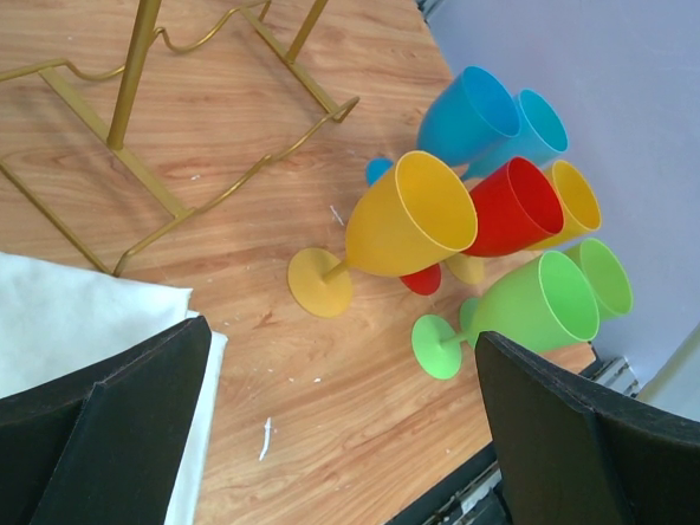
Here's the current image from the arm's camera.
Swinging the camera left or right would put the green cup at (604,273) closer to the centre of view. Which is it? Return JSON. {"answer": "right"}
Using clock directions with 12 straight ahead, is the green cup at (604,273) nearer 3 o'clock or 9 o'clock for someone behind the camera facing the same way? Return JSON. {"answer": "3 o'clock"}
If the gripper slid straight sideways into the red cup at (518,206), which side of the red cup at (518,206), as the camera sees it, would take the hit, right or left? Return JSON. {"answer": "left"}
